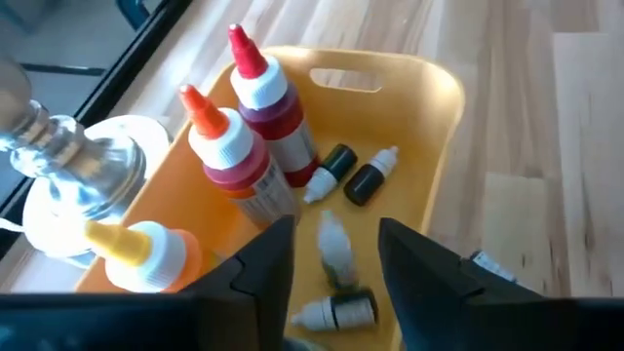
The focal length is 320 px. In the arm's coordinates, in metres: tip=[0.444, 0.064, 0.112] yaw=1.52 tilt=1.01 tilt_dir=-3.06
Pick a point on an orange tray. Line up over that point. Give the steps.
Orange tray: at (441, 93)
Going straight down, the gripper lands at: (365, 301)
Offset right in the image: about 0.055 m
Offset up in the image: about 0.086 m
Image right, in the arm's axes = (cos(yaw), sin(yaw)) = (cos(1.52), sin(1.52)) = (0.051, 0.999)
Image up, in the arm's axes = (-sin(yaw), cos(yaw)) = (-0.999, 0.051)
Move = offset right * image right + offset up * image up = 0.055 * (0.051, 0.999) + 0.086 * (-0.999, 0.051) = (-0.083, 0.059) m
Target = tip + move = (0.444, 0.064) + (-0.083, 0.059) = (0.361, 0.123) m
Length of the move = sqrt((-0.083)^2 + 0.059^2) = 0.102 m
Lined up to begin with (within 0.02 m)? 0.102 >= 0.02, so no
